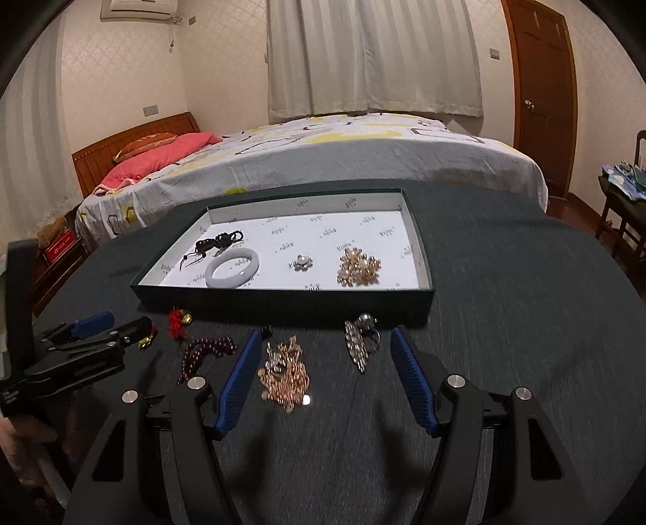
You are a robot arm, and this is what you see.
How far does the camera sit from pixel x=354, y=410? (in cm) The depth is 14.2 cm.
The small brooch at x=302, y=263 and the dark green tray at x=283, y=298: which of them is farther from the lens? The small brooch, I'd say.
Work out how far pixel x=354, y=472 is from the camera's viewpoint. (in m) About 0.108 m.
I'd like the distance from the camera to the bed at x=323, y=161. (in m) Maybe 0.546 m.
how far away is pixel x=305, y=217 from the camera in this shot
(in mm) 362 mm or so.
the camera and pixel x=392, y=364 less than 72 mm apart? Nope
